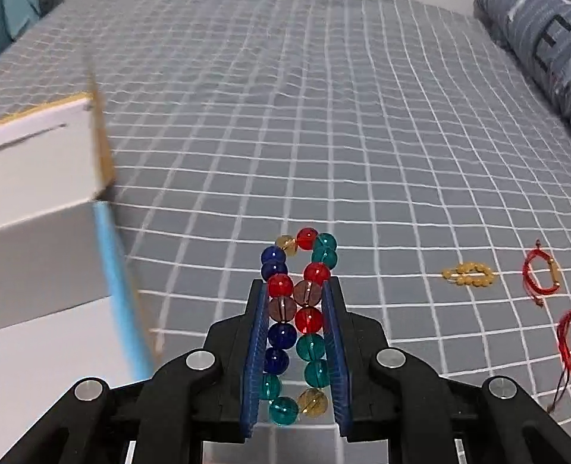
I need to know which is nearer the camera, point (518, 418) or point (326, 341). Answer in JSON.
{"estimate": "point (518, 418)"}
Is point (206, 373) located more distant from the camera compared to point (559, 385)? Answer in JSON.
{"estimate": false}
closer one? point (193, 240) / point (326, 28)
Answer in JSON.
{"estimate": "point (193, 240)"}
